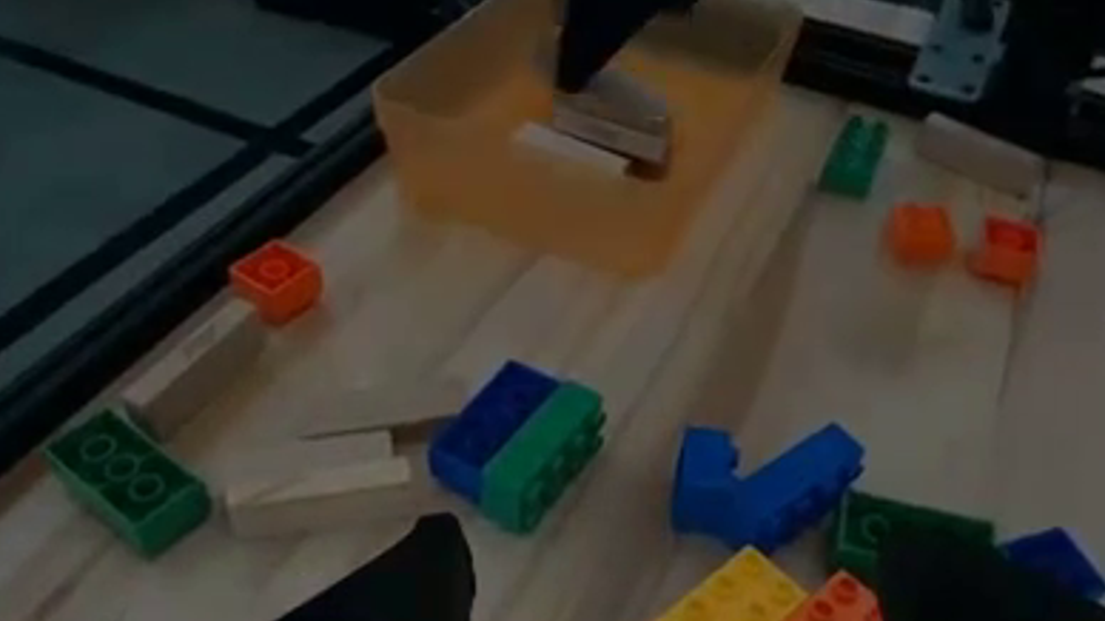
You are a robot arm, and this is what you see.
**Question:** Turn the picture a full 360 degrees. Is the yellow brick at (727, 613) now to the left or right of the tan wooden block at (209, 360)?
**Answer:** Right.

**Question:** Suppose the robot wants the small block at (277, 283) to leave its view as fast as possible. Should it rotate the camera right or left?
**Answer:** Right.

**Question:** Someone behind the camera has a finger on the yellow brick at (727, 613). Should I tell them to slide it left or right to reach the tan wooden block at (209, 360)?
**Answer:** Left.

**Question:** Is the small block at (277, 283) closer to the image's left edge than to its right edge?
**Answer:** Yes.

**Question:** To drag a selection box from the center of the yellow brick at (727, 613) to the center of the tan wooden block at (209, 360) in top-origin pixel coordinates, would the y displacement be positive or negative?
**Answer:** Negative.

